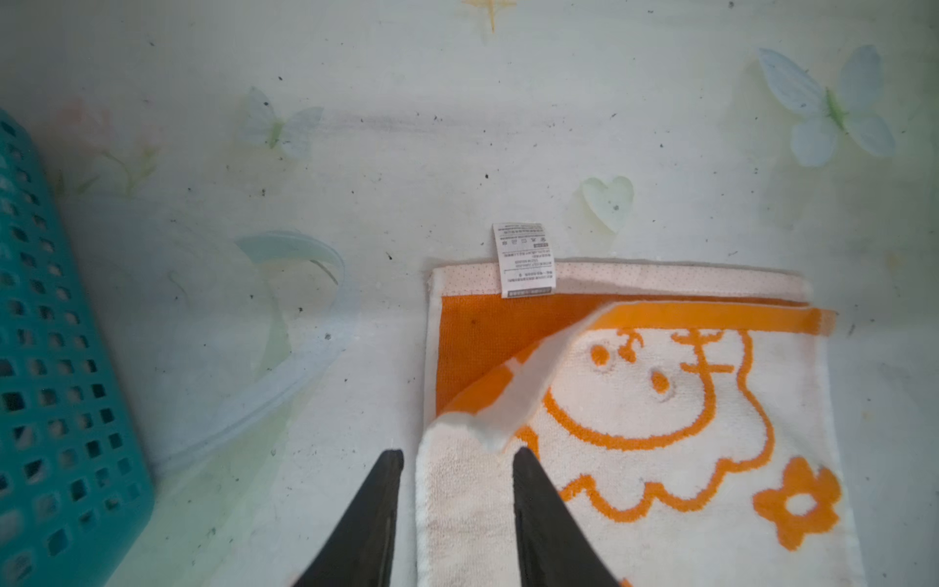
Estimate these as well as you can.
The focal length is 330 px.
If this photo were printed and then turned round through a full circle, which side would the orange-and-cream towel at x=653, y=375 be on, right or left? -> right
If this picture were projected onto a translucent screen, which side would the orange-and-cream towel at x=653, y=375 be on for someone watching from behind it: right or left? -> left
